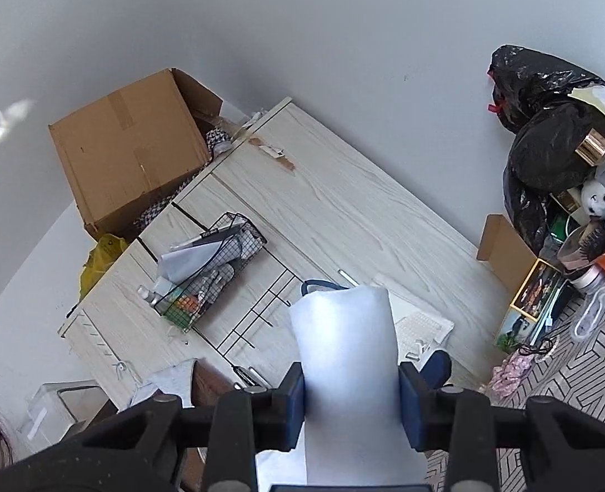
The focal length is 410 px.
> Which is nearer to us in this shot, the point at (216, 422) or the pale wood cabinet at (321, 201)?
The point at (216, 422) is nearer.
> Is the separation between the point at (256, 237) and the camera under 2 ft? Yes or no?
No
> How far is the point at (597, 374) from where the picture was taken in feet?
About 1.2 ft from the camera.
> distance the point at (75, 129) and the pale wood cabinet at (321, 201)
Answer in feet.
Just about 2.9 ft.
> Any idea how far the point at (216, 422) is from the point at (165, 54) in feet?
roughly 6.6 ft
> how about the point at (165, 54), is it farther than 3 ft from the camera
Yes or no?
Yes
